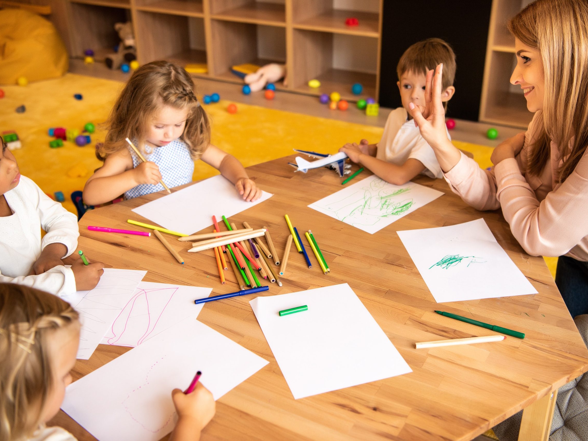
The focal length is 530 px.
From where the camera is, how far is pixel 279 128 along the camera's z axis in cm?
347

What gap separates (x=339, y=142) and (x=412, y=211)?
1.91 meters

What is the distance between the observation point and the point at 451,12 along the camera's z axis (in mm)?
3187

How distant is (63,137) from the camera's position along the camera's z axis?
3.37m

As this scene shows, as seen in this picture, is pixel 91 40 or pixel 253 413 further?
pixel 91 40

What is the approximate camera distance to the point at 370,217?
1369mm

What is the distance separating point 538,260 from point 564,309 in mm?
188

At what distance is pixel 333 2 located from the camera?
4.23 meters

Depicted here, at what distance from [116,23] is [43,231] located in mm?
3312

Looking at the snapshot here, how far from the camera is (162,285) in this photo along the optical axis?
43.5 inches

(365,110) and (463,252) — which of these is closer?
(463,252)

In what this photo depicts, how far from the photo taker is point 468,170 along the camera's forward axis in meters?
1.36

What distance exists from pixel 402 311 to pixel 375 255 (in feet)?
0.68

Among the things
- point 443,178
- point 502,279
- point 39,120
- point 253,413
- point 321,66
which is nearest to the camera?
point 253,413

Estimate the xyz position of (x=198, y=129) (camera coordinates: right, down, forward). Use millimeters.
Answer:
(-324, -308, 1790)

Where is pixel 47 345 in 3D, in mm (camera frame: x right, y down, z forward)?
(-325, 165, 700)

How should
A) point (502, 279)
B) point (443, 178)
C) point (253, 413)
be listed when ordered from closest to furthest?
point (253, 413)
point (502, 279)
point (443, 178)

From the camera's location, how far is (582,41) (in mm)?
1109

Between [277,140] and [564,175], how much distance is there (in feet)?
7.31

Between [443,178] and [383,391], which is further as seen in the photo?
[443,178]

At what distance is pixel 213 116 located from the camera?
369 cm

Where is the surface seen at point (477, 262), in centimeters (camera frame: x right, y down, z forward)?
(42, 9, 118)

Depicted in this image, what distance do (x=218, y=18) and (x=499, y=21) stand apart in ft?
6.79
